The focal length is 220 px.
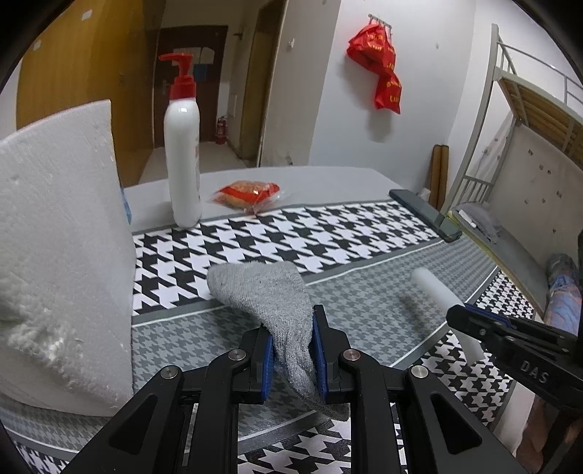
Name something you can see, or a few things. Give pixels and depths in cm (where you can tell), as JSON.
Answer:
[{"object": "bunk bed", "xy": [528, 120]}, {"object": "red snack packet", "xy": [247, 192], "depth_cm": 28.2}, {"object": "grey knitted sock", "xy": [261, 287], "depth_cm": 11.6}, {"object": "large white foam block", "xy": [62, 255]}, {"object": "stick", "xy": [434, 287], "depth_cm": 17.2}, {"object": "houndstooth cloth", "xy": [328, 233], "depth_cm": 27.7}]

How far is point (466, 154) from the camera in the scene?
0.900m

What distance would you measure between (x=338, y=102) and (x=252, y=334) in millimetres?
1369

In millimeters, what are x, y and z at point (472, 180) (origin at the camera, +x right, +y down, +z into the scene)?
(1183, -484, 1079)

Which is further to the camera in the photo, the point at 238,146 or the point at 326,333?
the point at 238,146

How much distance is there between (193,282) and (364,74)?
1456mm

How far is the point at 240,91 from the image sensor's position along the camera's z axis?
2.211m

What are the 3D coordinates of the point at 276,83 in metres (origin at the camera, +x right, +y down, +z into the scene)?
(-0.134, -1.364, 1.421)

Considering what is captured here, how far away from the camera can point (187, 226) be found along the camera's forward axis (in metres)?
0.239

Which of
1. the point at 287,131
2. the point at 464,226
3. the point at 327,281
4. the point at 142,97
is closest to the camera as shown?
the point at 327,281

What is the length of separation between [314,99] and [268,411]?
4.573 feet

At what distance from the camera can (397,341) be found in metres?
0.172

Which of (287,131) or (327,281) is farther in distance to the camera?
(287,131)

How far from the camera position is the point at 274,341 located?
0.304 feet

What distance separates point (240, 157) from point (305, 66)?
1.715 m

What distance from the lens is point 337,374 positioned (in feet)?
0.237

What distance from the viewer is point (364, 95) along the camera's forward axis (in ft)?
3.568

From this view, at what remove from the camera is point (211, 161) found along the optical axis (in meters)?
2.456
